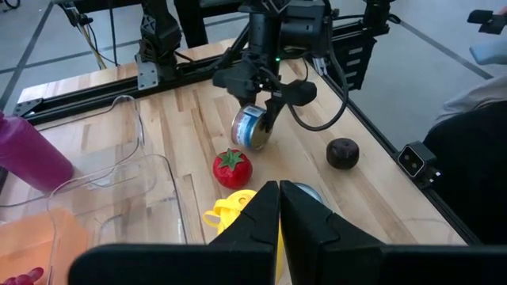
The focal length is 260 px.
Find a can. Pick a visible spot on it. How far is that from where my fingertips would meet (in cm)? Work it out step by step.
Where the fingertips would meet: at (279, 189), depth ≈ 11.0 cm
Can: at (251, 126), depth ≈ 45.0 cm
Ahead = object depth − fingertip depth = 45.0 − 11.0 = 34.0 cm
Right of the fingertips ≈ -1.7 cm
Down from the fingertips ≈ -5.1 cm
Distance = √(ahead² + right² + down²) = √(34.0² + (-1.7)² + (-5.1)²) = 34.4 cm
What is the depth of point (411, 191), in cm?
42.7
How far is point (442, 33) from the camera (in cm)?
218.9
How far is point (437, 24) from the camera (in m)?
2.29
